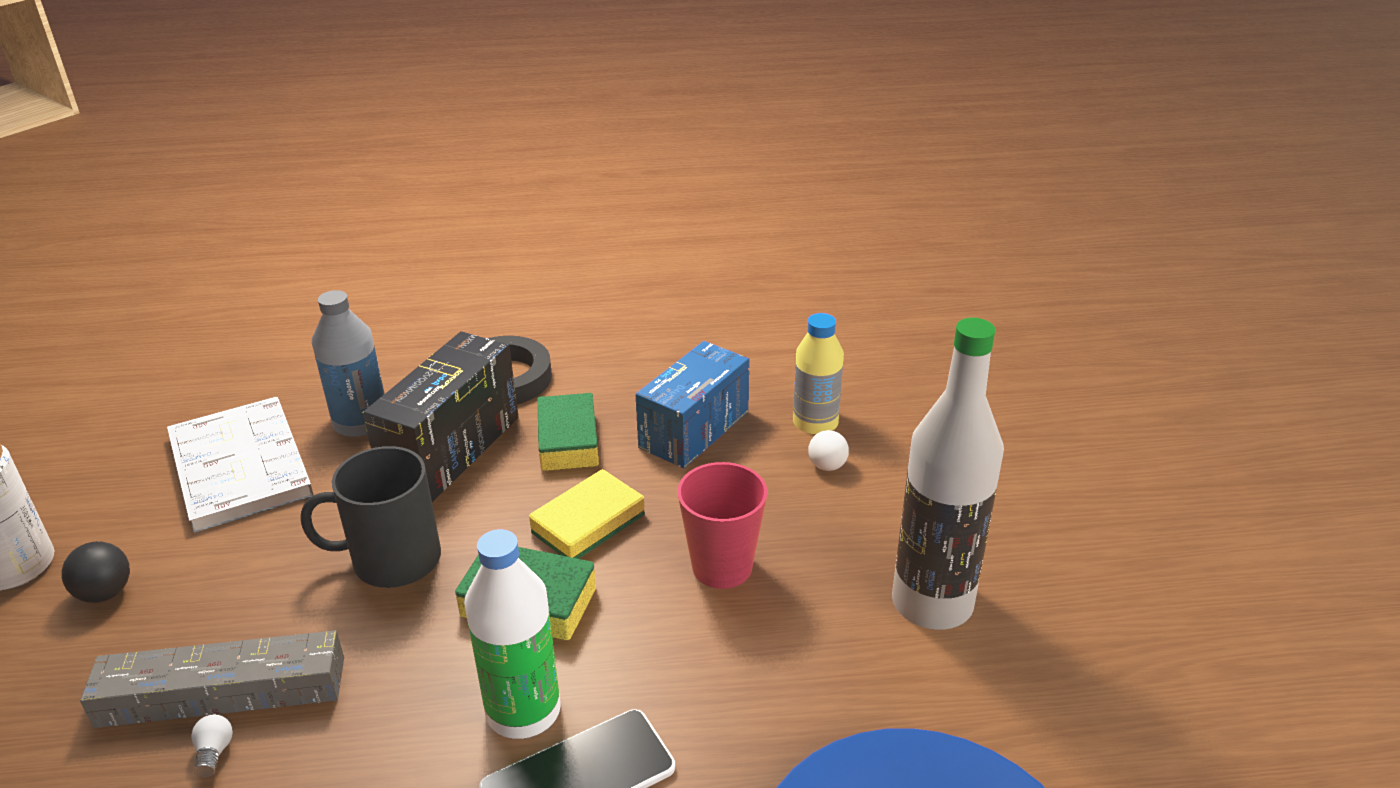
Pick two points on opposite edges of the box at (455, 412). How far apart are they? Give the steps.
True span ≈ 11.7 cm
Edge pixels: (414, 369), (487, 446)
Span in the image = √((487 - 414)² + (446 - 369)²) = 106 px
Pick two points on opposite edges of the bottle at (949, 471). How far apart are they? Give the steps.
True span ≈ 7.3 cm
Edge pixels: (908, 465), (997, 480)
Span in the image = √((997 - 908)² + (480 - 465)²) = 90 px
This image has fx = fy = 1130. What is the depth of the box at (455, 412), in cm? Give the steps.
Distance = focal length · true span / span in the image = 1130 · 11.7 / 106 = 124.7 cm
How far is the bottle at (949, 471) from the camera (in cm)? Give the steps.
Distance = focal length · true span / span in the image = 1130 · 7.3 / 90 = 91.7 cm
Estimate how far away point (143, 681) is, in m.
0.944
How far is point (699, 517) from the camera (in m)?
1.012
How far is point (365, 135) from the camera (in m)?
1.952
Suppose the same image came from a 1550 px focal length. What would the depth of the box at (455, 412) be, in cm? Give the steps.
Distance = focal length · true span / span in the image = 1550 · 11.7 / 106 = 171.1 cm
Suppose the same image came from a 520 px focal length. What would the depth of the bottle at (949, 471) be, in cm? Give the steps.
Distance = focal length · true span / span in the image = 520 · 7.3 / 90 = 42.2 cm
